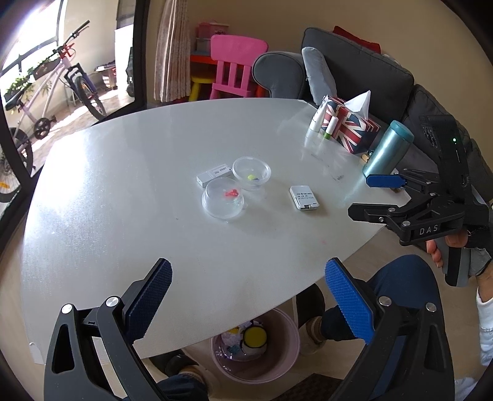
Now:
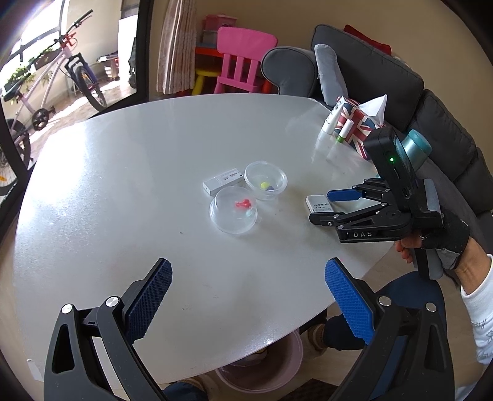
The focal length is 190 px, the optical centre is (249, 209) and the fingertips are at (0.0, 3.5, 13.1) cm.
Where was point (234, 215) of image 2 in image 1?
[223, 202]
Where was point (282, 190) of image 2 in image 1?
[266, 180]
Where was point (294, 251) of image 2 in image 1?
[278, 235]
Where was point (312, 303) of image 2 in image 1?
[297, 282]
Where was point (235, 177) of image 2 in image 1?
[225, 171]
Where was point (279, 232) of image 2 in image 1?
[264, 216]
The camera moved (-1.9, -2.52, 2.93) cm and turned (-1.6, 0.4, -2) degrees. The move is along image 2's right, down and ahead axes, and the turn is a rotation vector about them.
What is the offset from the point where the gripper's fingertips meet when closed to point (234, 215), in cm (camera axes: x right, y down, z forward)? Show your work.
Same point in image 1: (223, 202)
Lens distortion: small
With the camera's turn undone = (223, 202) rotated by (1.6, -0.4, 2) degrees = (222, 196)
Parallax in y = 196 − 215 = -19 px
Pixels from centre = 196 − 209 = -13 px
Depth = (focal length × move down − pixels from centre × move ahead) ÷ parallax = (190 × (-2.52) − (-13) × 2.93) ÷ (-19) = (-478.8 − (-38.09)) ÷ (-19) = -440.71 ÷ (-19) = 23.2 cm
Right of the camera = (x − centre x) × depth ÷ focal length = (234 − 249) × 23.2 ÷ 190 = -1.8 cm
Down from the camera = (y − centre y) × depth ÷ focal length = (215 − 209) × 23.2 ÷ 190 = 0.7 cm
From the fingertips = (right, down, depth) − fingertips = (-1.8, 0.7, 23.2) − (0.0, 3.5, 13.1) = (-1.8, -2.8, 10.1) cm
Between the fingers? no
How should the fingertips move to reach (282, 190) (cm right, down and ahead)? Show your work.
Same point in image 1: (266, 180)
Lens distortion: small
With the camera's turn undone = (266, 180) rotated by (1.6, -0.4, 2) degrees = (266, 175)
Parallax in x = 266 − 282 = -16 px
Pixels from centre = 266 − 249 = 17 px
Depth = (focal length × move right − pixels from centre × move ahead) ÷ parallax = (190 × (-1.9) − 17 × 2.93) ÷ (-16) = (-361 − 49.81) ÷ (-16) = -410.81 ÷ (-16) = 25.7 cm
Right of the camera ≈ 4.6 cm
Down from the camera ≈ -2.5 cm
From the fingertips = (right, down, depth) − fingertips = (4.6, -2.5, 25.7) − (0.0, 3.5, 13.1) = (4.6, -6.0, 12.6) cm
Between the fingers? no
